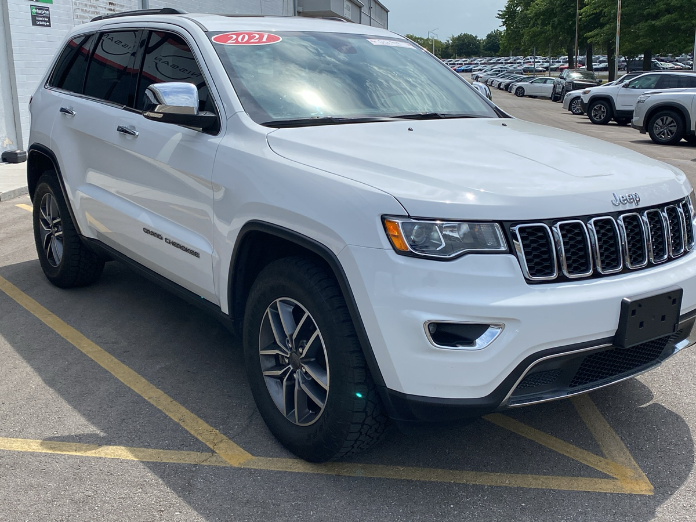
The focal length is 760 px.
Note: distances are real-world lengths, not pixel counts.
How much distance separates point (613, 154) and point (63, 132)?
3.60 m

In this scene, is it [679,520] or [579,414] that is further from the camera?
[579,414]

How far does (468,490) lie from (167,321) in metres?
2.68

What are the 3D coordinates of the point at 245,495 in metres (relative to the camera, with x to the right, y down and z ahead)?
(-0.41, 0.95, 3.06)

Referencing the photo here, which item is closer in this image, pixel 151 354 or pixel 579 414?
pixel 579 414

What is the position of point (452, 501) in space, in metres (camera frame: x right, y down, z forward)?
(0.41, 0.96, 3.04)

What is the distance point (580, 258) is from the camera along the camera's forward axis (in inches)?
113

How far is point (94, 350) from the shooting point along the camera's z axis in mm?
4624

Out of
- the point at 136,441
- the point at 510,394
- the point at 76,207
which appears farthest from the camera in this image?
the point at 76,207

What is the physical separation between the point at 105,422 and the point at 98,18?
125 inches

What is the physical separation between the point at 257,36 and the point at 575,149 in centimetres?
178

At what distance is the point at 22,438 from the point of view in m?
3.51

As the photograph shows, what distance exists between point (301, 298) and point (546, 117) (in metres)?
24.2

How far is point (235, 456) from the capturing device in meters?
3.37

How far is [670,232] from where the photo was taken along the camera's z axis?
128 inches

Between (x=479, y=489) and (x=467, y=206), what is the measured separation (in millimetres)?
1207

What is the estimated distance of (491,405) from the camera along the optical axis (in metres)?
2.77

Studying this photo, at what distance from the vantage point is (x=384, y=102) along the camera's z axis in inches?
161

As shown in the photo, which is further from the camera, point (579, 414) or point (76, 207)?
point (76, 207)

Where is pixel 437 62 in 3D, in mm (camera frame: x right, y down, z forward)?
(571, -1264, 4876)

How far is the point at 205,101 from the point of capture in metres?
3.85

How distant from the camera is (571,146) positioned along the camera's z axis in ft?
11.8

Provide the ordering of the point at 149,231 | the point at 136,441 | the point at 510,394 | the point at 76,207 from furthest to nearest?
1. the point at 76,207
2. the point at 149,231
3. the point at 136,441
4. the point at 510,394
